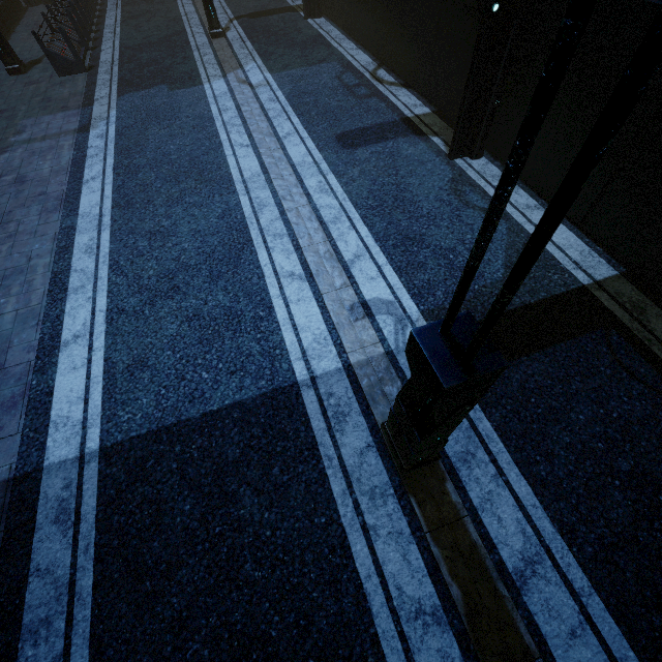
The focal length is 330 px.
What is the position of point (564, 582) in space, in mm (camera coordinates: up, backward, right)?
(-2622, -3445, 2428)

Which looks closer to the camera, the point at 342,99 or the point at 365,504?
the point at 365,504

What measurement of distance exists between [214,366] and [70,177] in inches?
284

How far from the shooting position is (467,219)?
663cm

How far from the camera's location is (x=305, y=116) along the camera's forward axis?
941cm

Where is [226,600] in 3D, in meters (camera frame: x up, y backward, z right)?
(-2.86, -3.51, -1.11)

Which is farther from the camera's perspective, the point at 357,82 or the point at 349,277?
the point at 357,82

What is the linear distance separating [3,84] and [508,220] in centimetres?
1766

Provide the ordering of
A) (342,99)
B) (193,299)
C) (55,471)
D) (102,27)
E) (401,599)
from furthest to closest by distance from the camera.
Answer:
(102,27)
(342,99)
(193,299)
(55,471)
(401,599)

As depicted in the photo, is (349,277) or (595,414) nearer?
(595,414)

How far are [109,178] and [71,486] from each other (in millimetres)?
7307

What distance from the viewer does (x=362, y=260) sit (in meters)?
6.17

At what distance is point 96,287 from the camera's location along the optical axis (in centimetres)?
615

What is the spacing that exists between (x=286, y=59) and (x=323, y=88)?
9.68 ft

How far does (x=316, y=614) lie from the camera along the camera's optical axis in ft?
11.2

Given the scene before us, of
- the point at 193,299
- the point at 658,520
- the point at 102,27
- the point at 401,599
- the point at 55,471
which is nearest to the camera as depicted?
the point at 401,599

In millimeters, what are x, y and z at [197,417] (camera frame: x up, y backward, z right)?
(-1213, -4648, -1881)

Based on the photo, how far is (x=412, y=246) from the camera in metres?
6.30

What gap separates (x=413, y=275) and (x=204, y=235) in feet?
14.0

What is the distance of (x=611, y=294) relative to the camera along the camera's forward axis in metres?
5.44

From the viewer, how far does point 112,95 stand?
35.9 ft

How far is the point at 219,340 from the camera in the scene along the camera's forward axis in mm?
5344

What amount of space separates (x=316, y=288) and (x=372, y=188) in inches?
121
